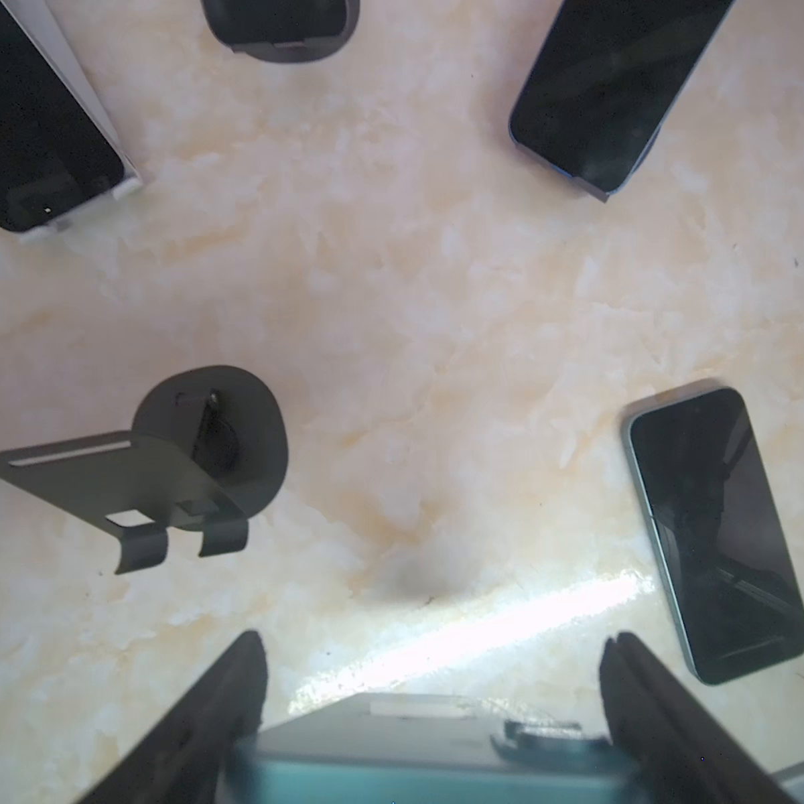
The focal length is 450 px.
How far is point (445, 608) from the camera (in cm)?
24.7
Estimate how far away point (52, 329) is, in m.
0.248
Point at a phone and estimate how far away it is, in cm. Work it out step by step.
Location: (693, 445)
Edge pixels: (656, 553), (777, 518)
Span in the image = √((777 - 656)² + (553 - 518)²) = 126 px
Real span ≈ 7.2 cm
Depth = focal length × real span / span in the image = 450 × 7.2 / 126 = 25.7 cm
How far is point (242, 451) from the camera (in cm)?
24.8
